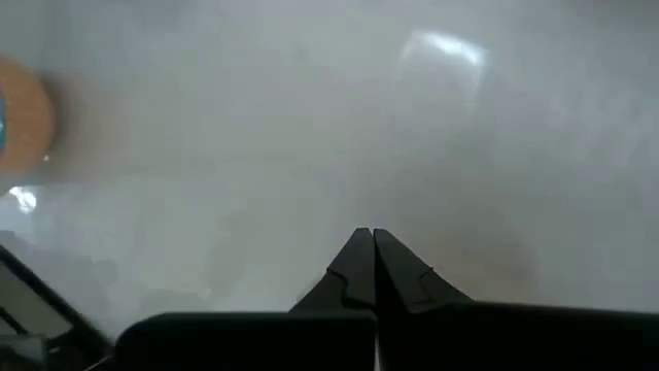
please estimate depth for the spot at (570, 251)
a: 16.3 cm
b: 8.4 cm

a

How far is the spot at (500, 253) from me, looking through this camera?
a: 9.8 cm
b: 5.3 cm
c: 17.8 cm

c

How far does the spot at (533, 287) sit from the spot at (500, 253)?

2.3 cm.

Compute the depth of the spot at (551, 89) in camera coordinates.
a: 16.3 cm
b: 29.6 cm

a

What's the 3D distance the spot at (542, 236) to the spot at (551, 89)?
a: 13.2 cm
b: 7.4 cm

b

